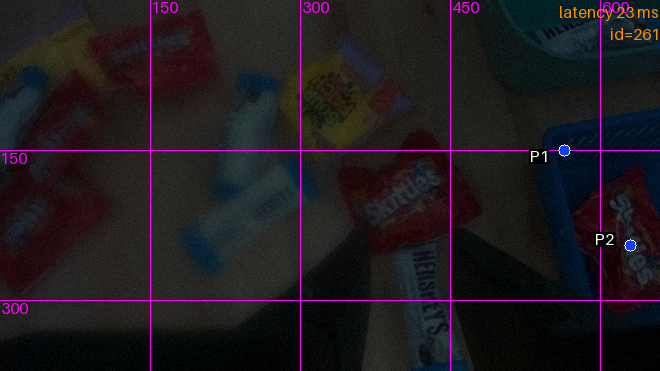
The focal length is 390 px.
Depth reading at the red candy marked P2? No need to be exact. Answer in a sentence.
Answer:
The depth is 24 cm.
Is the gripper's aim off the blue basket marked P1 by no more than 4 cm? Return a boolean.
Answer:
false
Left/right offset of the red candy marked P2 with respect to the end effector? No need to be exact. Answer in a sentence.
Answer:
That's 14 cm to the right.
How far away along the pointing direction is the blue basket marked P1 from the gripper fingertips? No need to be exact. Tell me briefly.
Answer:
Around 13 cm to go.
